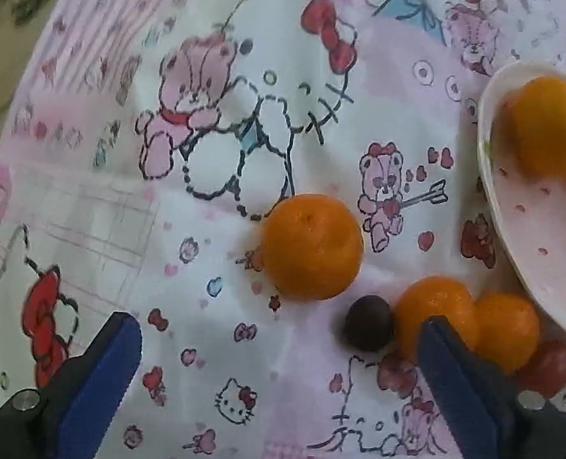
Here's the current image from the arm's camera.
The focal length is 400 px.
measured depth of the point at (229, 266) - 6.4 in
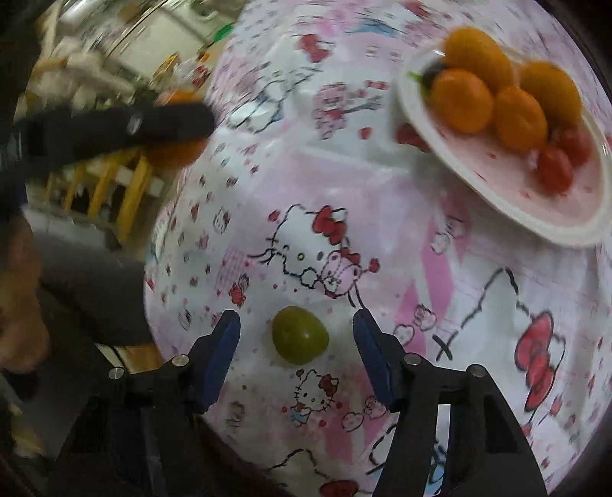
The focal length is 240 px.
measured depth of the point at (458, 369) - 3.6 in
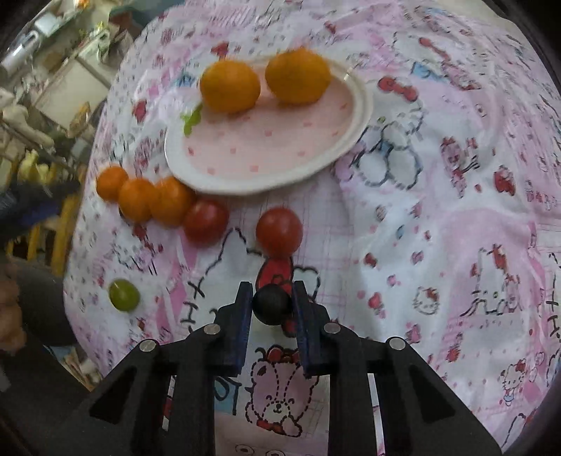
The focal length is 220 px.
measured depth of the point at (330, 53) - 7.5 in
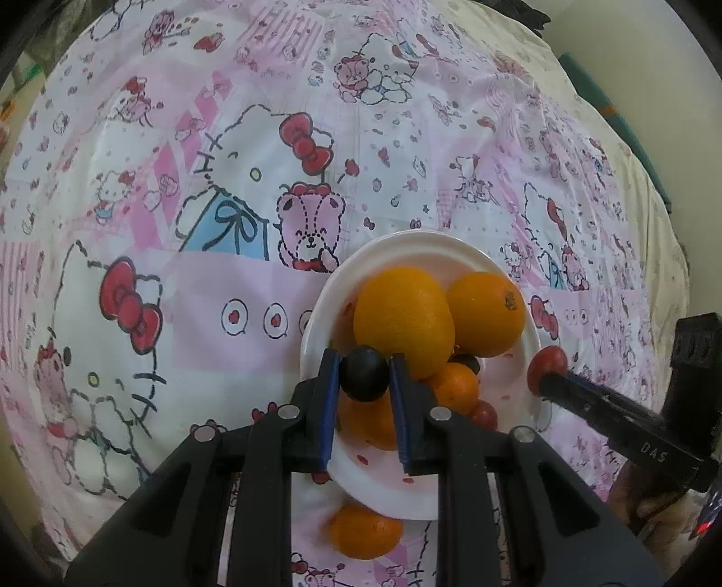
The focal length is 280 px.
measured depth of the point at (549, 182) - 12.2 in
